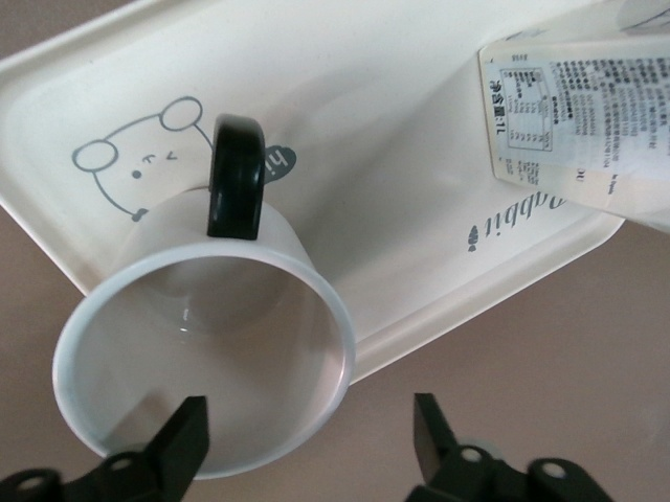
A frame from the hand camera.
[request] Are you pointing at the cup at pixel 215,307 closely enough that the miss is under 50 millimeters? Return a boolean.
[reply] false
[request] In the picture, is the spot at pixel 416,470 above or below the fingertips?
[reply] below
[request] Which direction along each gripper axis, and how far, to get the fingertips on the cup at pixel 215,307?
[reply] left: 55 millimeters, up: 30 millimeters, forward: 52 millimeters
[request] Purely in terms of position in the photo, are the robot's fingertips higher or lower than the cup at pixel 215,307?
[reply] lower
